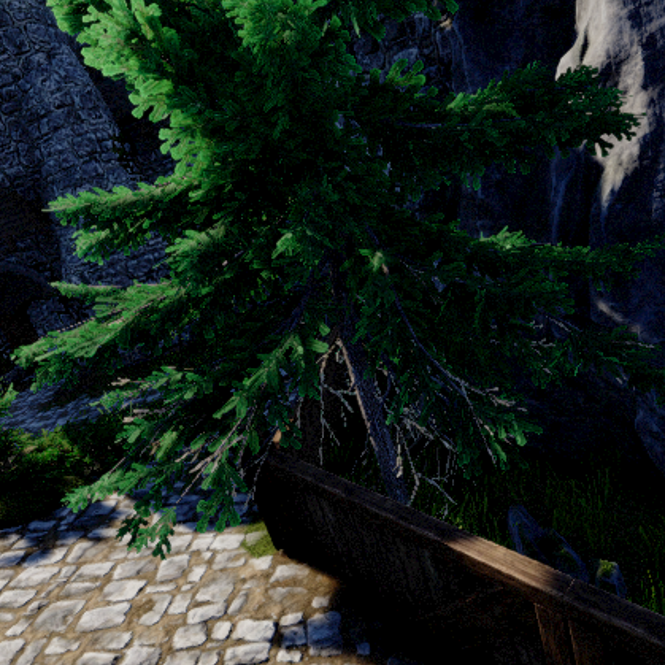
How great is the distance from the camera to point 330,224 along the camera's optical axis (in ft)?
9.74

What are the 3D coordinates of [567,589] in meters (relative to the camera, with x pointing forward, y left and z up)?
(2.69, -1.26, -1.37)

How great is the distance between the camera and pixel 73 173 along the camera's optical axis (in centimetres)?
1663

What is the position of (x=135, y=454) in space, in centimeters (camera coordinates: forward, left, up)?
(459, 173, -107)

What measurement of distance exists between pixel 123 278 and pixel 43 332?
998 cm

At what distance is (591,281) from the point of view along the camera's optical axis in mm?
6173

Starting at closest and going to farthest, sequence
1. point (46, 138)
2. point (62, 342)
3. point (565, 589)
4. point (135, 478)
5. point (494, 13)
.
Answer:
point (565, 589) < point (135, 478) < point (62, 342) < point (494, 13) < point (46, 138)

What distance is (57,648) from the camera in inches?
179

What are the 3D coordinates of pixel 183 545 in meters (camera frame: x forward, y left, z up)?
(5.78, 1.65, -2.36)

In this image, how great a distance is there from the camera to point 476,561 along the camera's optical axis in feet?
10.0

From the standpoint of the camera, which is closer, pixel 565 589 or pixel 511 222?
pixel 565 589

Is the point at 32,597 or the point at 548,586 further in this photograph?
the point at 32,597

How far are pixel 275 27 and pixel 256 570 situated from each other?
4709 millimetres

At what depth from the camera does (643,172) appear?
19.0 feet

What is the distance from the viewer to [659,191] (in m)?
5.72

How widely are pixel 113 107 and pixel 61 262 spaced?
5.85 metres

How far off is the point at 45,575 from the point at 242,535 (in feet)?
6.78

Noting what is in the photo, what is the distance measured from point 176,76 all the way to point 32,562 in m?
5.46

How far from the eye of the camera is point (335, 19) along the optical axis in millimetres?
2865

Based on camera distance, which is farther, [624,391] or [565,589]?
[624,391]

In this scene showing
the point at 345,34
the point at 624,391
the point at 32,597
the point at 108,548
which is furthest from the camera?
the point at 624,391

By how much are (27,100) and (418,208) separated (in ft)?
44.9

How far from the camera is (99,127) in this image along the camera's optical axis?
16.7 meters
